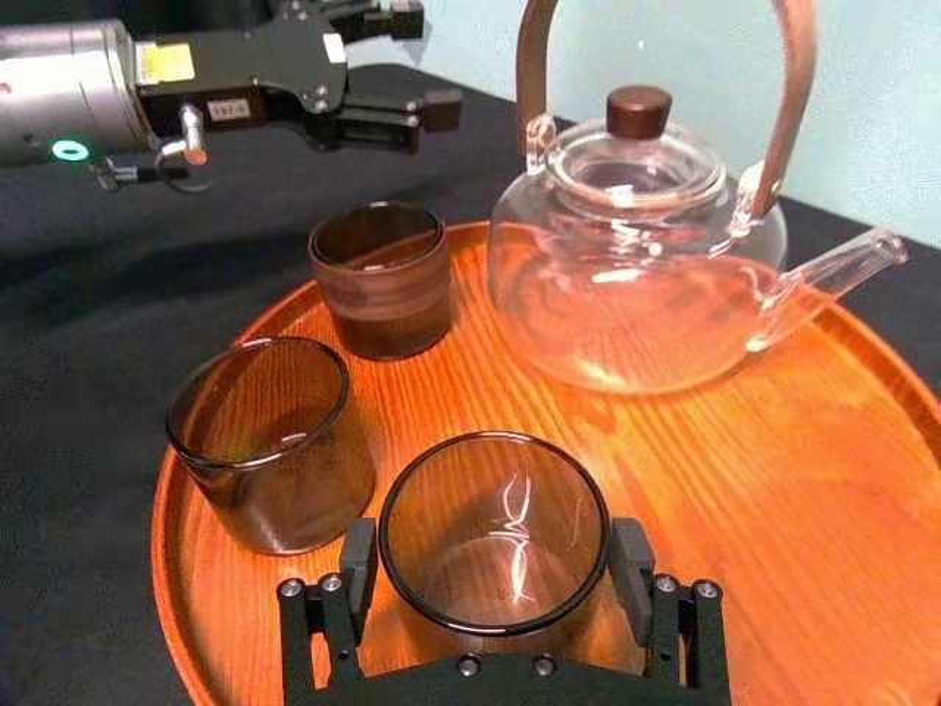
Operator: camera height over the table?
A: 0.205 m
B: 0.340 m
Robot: A
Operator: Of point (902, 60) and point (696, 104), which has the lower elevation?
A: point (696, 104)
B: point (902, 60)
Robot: A
